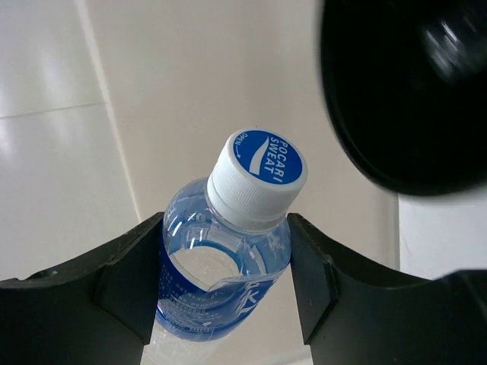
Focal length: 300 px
The distance from the camera to the bottle is 11.1 cm.
Along the camera's viewing axis, the bin is 31.7 cm out.
The estimated width of the bottle is 5.7 cm.
The straight-line distance between the bottle at [228, 251] and the bin at [411, 99] is 30.1 cm.
